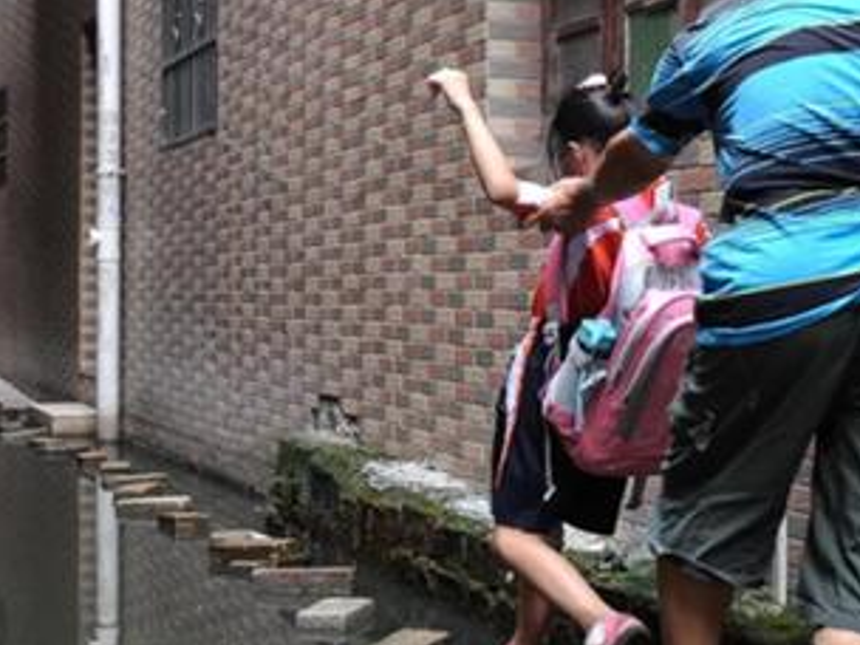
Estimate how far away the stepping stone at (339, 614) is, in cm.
587.9
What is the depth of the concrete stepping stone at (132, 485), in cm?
965.6
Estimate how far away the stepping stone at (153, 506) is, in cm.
878.9
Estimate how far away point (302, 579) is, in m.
6.590
